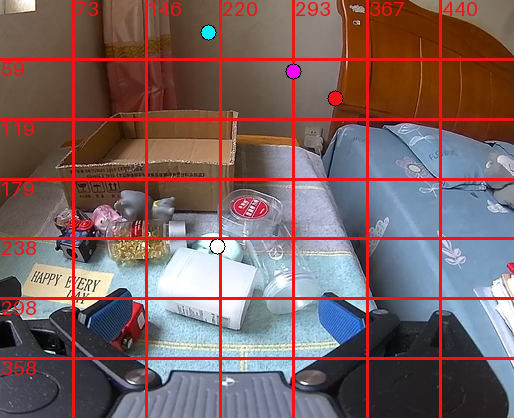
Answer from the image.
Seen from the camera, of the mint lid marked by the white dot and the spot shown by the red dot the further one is the spot shown by the red dot.
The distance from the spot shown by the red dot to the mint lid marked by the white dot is 1.08 metres.
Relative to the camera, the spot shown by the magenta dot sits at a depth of 1.18 metres.
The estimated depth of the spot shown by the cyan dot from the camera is 1.06 metres.
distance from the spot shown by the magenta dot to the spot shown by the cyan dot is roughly 0.41 metres
